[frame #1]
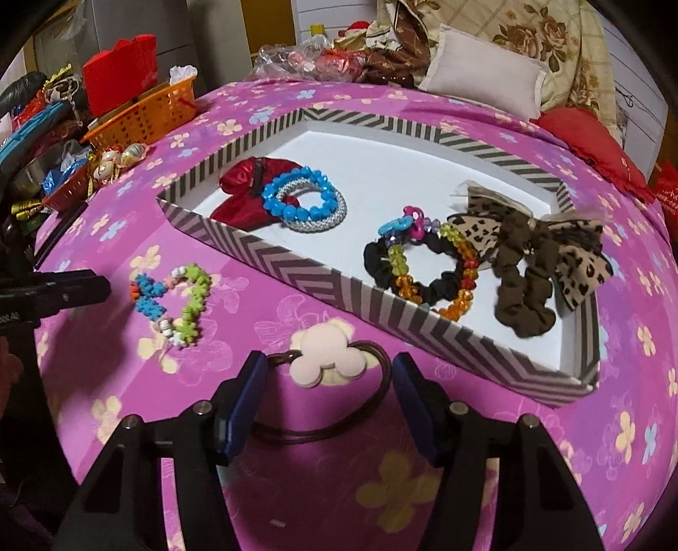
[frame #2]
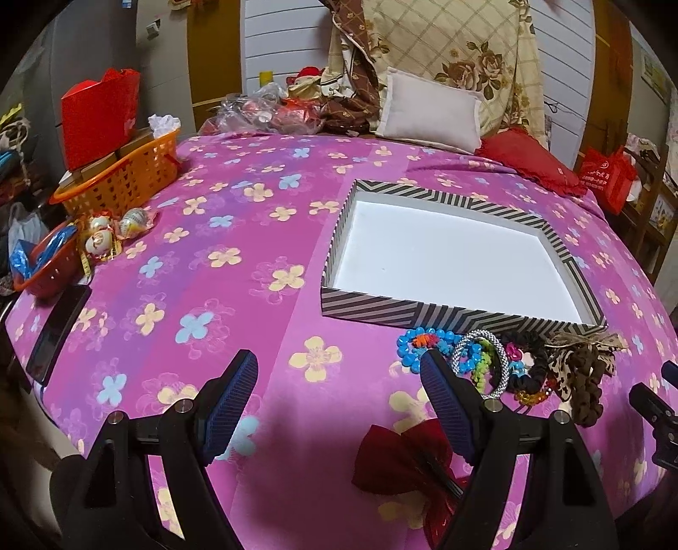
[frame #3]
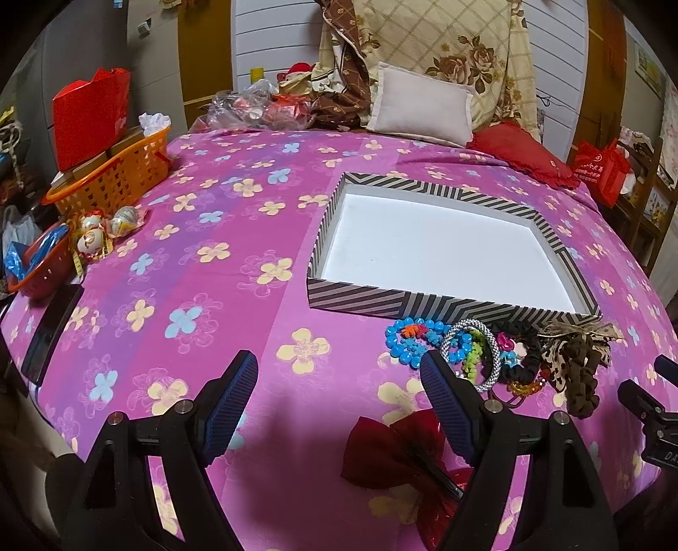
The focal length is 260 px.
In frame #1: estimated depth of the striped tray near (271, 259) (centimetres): 14
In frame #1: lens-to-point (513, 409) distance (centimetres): 10
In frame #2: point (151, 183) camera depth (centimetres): 41
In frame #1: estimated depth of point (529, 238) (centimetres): 13
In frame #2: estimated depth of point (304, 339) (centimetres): 21
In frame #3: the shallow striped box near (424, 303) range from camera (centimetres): 20
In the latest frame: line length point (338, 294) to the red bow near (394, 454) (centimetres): 13
